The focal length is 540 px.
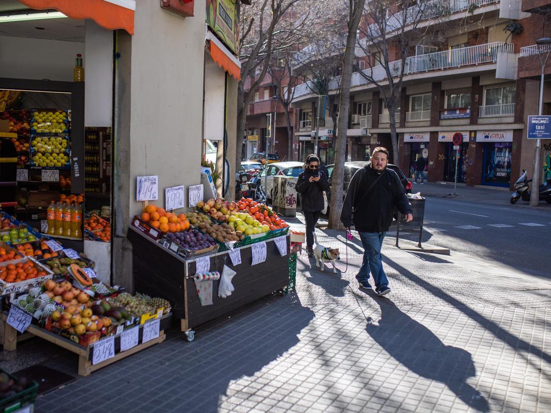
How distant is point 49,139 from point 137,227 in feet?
12.2

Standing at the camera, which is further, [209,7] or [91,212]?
[209,7]

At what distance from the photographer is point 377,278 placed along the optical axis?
724 centimetres

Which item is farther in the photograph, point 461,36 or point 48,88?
point 461,36

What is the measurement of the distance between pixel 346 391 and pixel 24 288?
3.10 metres

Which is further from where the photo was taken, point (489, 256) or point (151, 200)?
point (489, 256)

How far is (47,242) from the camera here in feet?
20.1

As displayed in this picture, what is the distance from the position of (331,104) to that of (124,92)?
4091cm

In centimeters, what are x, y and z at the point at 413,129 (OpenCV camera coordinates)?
(943, -528, 3692)

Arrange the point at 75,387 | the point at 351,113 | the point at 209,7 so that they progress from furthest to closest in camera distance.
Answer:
the point at 351,113 → the point at 209,7 → the point at 75,387

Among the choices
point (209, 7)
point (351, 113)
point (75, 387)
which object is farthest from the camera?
point (351, 113)

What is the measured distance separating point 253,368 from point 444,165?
32295mm

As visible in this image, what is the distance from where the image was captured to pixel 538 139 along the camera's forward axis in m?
22.5

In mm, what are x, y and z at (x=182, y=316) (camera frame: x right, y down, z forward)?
(-935, 1102, 5405)

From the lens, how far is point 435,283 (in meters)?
8.21

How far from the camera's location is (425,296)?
24.6ft

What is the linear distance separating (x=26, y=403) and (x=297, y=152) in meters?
52.3

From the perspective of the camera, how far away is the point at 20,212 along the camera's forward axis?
8893 millimetres

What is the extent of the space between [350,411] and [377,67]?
37025mm

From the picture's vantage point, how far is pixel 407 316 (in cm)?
657

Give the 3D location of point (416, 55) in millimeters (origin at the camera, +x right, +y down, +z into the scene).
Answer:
(9182, -9802, 35041)

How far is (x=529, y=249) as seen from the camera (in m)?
12.6

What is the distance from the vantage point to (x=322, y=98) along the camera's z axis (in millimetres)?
14864
